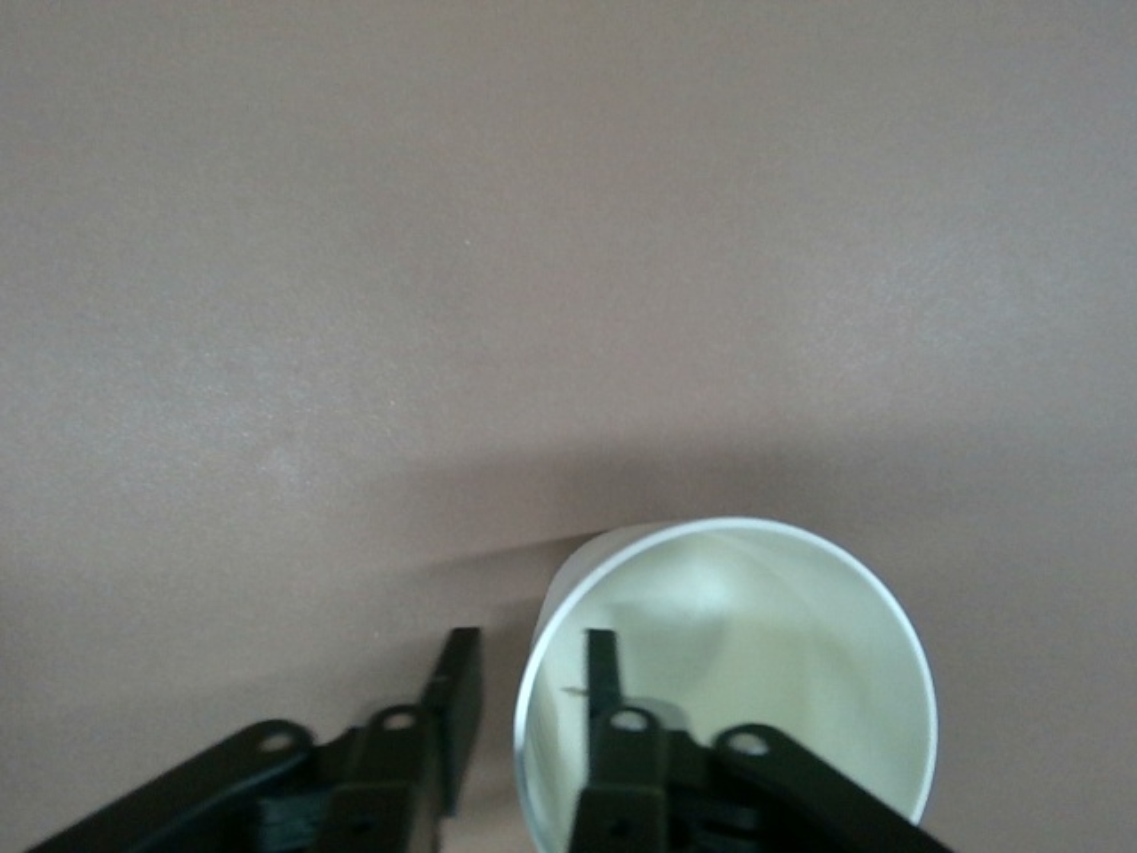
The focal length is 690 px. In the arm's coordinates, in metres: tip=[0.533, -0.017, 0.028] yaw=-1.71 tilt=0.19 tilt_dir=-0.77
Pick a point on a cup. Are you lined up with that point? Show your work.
Cup: pixel (743, 621)
Where the gripper would land: (530, 694)
Offset right in the image ≈ 0.060 m
Offset up in the image ≈ 0.010 m
Image right, in the arm's axes = (cos(yaw), sin(yaw)) = (cos(-1.71), sin(-1.71)) = (-0.139, -0.990)
Image up, in the arm's axes = (-sin(yaw), cos(yaw)) = (0.990, -0.139)
Move = offset right * image right + offset up * image up = 0.060 * (-0.139, -0.990) + 0.010 * (0.990, -0.139) = (0.002, -0.061) m
New position = tip + move = (0.533, -0.017) + (0.002, -0.061) = (0.535, -0.078) m
Distance to move = sqrt(0.002^2 + (-0.061)^2) = 0.061 m
Lined up (within 0.02 m)? 0.061 >= 0.02, so no
